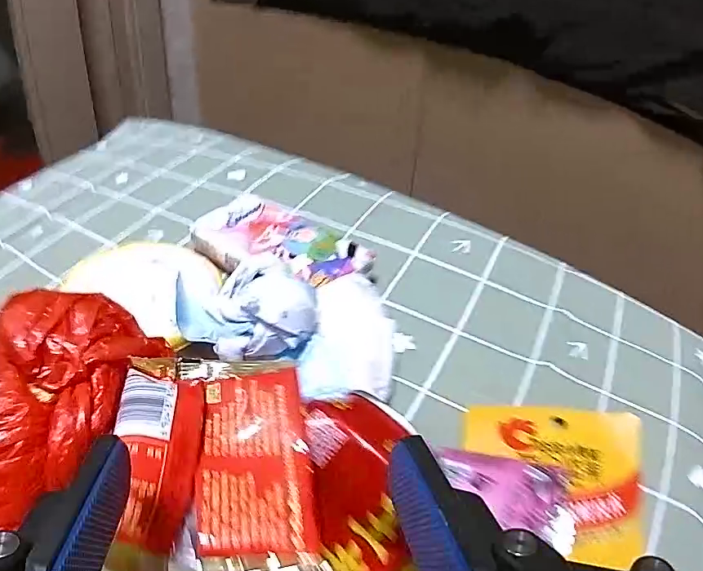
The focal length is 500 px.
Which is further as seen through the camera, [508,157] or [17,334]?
[508,157]

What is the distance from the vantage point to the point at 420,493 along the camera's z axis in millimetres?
96

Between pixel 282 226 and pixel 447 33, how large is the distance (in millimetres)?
344

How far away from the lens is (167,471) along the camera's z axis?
5.46 inches

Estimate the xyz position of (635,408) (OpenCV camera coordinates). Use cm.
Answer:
(16.2, 6.4, 24.4)

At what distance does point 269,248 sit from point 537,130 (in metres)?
0.354

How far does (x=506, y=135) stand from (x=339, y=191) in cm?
25.0

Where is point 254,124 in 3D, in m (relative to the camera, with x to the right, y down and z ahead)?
(-0.157, -0.276, 0.815)

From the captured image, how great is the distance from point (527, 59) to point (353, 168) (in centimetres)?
32.1

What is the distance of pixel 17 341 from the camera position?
15.6 cm

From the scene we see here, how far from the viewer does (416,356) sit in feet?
0.882

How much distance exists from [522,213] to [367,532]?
475 mm

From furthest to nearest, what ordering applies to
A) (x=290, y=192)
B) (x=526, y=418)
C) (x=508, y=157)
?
1. (x=508, y=157)
2. (x=290, y=192)
3. (x=526, y=418)

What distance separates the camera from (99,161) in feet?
1.425

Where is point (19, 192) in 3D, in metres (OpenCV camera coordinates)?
(-0.301, -0.091, 0.385)

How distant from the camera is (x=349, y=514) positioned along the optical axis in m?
0.155

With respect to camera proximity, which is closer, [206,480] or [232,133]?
[206,480]

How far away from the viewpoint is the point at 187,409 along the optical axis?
158 millimetres

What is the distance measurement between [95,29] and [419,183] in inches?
23.86

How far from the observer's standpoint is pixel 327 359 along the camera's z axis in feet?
0.745

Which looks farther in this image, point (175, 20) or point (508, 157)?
point (175, 20)

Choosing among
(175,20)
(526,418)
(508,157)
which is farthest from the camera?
(175,20)

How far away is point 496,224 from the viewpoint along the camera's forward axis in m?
0.588
